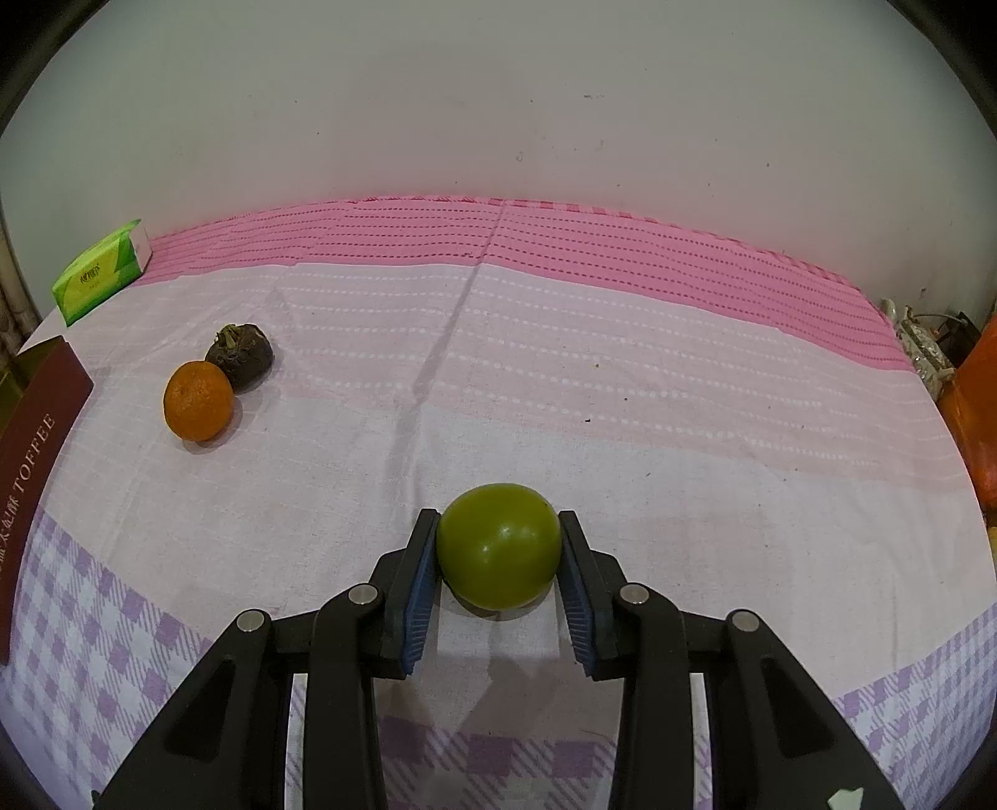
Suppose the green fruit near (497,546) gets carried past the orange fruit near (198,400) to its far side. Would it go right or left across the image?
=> left
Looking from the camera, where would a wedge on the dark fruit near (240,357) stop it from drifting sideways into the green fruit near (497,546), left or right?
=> right
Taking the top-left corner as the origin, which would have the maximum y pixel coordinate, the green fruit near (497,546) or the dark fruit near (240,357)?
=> the green fruit
